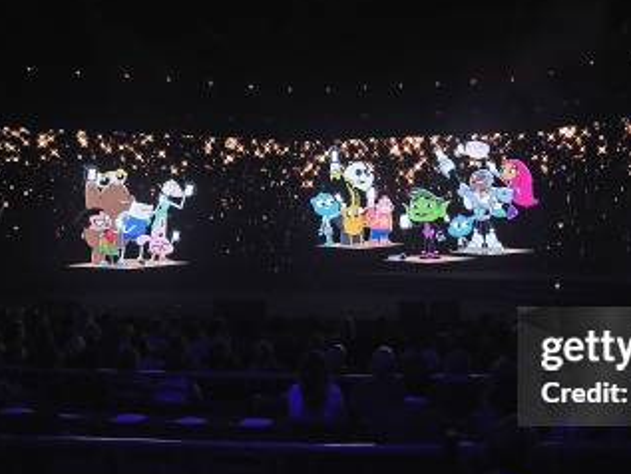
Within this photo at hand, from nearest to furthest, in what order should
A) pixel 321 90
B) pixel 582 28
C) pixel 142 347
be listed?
pixel 142 347, pixel 582 28, pixel 321 90

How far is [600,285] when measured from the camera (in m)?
12.2

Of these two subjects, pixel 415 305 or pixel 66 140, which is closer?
pixel 415 305

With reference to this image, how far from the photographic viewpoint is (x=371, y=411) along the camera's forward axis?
15.1ft

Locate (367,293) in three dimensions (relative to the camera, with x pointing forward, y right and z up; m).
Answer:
(15.09, 0.96, -1.04)

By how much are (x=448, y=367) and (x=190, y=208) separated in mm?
12007

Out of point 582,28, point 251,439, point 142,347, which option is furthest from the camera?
point 582,28

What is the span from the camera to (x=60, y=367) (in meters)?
6.66

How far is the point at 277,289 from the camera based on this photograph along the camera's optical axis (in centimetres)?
1553

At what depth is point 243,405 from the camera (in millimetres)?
5405

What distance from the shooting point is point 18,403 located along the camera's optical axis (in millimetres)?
5699

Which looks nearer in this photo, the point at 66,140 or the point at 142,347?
the point at 142,347

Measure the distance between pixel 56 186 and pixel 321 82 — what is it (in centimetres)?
541

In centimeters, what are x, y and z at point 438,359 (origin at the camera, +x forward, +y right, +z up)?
(663, 100, -100)

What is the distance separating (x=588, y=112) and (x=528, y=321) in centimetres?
934

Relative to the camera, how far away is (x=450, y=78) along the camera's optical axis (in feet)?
49.4

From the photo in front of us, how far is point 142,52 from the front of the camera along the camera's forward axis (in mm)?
15598

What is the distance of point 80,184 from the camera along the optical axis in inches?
647

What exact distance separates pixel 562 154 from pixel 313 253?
5.45 m

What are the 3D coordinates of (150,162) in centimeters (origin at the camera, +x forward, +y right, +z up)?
(1686, -325, 149)

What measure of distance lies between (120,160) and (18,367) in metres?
10.8

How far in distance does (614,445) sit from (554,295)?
9.57 metres

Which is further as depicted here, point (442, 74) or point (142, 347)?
point (442, 74)
